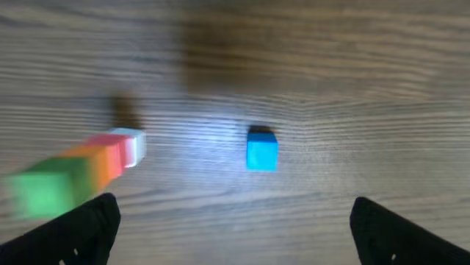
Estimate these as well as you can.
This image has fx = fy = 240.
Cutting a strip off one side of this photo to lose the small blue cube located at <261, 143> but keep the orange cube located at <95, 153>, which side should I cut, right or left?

right

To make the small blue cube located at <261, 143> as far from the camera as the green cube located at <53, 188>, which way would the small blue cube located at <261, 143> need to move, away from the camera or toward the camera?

toward the camera

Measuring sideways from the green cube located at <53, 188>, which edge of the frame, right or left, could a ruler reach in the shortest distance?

left

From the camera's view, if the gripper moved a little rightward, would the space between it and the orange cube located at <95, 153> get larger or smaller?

larger

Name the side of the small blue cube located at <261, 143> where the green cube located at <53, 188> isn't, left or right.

right

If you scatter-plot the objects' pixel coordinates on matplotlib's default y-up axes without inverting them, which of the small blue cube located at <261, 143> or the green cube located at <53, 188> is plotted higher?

the green cube

